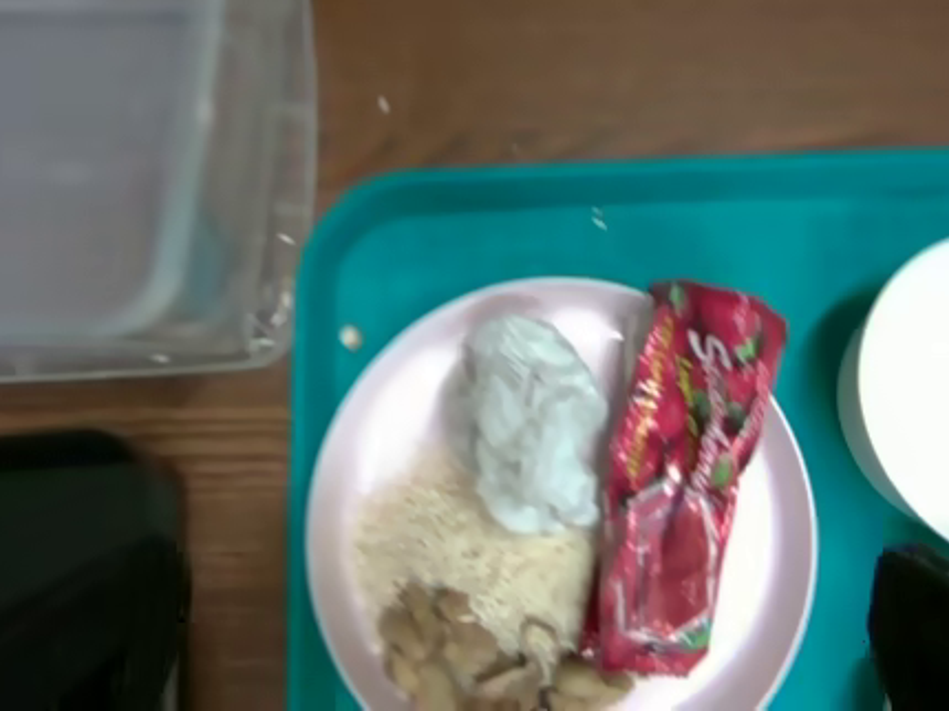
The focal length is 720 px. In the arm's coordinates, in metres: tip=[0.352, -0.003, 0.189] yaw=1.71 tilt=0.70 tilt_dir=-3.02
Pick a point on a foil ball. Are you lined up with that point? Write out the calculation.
Foil ball: at (535, 422)
Where the gripper would land if lowered vertically: (520, 521)
Offset right in the image ≈ 0.005 m
Offset up in the image ≈ 0.035 m
Image right, in the arm's axes = (cos(yaw), sin(yaw)) = (cos(1.71), sin(1.71)) = (-0.139, 0.990)
Image up, in the arm's axes = (-sin(yaw), cos(yaw)) = (-0.990, -0.139)
Move = offset right × image right + offset up × image up = 0.005 × (-0.139, 0.990) + 0.035 × (-0.990, -0.139) = (-0.035, 0.000) m
New position = tip + move = (0.352, -0.003) + (-0.035, 0.000) = (0.317, -0.003) m
Length of the move = √((-0.035)² + 0.000²) = 0.035 m
Lined up (within 0.02 m)? 0.035 ≥ 0.02, so no
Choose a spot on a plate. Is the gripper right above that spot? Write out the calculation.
Plate: at (371, 429)
Where the gripper would land if lowered vertically: (520, 521)
Offset right in the image ≈ -0.058 m
Offset up in the image ≈ 0.033 m
Image right, in the arm's axes = (cos(yaw), sin(yaw)) = (cos(1.71), sin(1.71)) = (-0.139, 0.990)
Image up, in the arm's axes = (-sin(yaw), cos(yaw)) = (-0.990, -0.139)
Move = offset right × image right + offset up × image up = -0.058 × (-0.139, 0.990) + 0.033 × (-0.990, -0.139) = (-0.025, -0.062) m
New position = tip + move = (0.352, -0.003) + (-0.025, -0.062) = (0.327, -0.065) m
Length of the move = √((-0.025)² + (-0.062)²) = 0.067 m
Lined up (within 0.02 m)? 0.067 ≥ 0.02, so no
